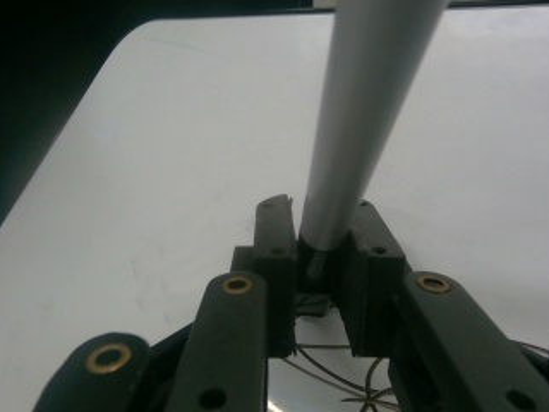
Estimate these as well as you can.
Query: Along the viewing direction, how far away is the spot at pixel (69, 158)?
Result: I'd say 9.0 inches.
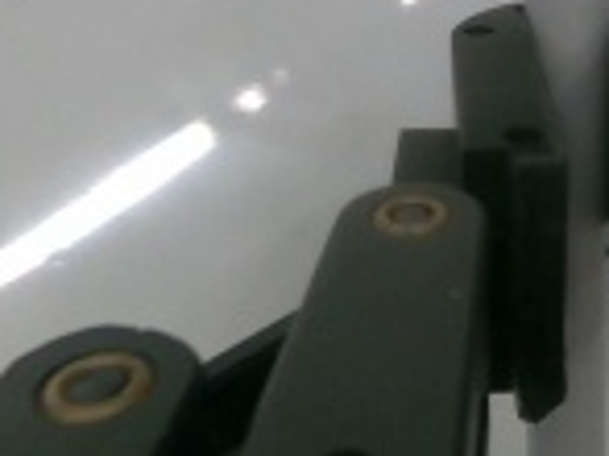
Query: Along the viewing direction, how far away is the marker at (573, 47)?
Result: I'd say 3.9 inches.
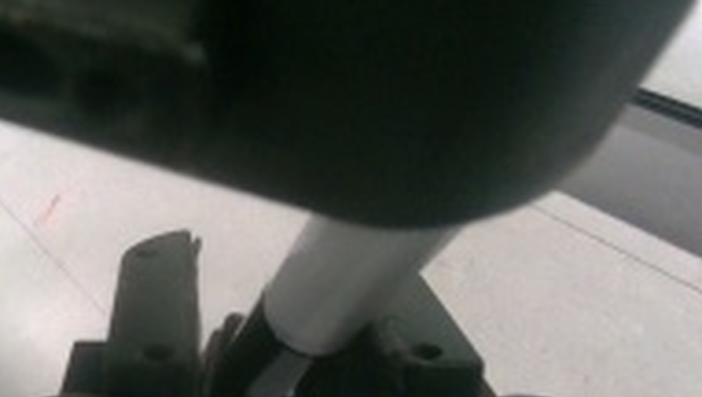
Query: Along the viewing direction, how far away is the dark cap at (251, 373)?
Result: I'd say 4.3 inches.
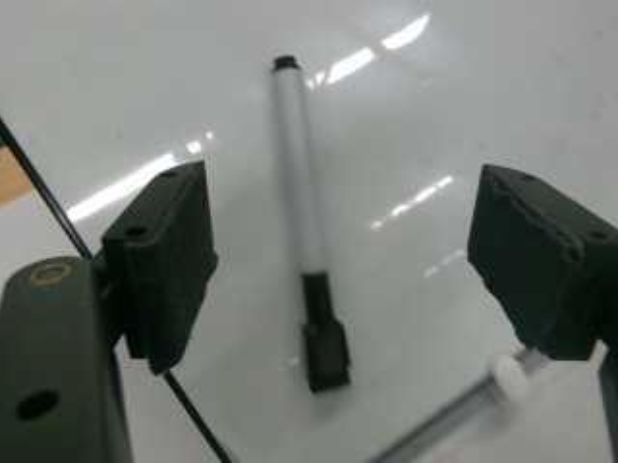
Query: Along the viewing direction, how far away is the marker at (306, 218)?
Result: I'd say 6.1 inches.
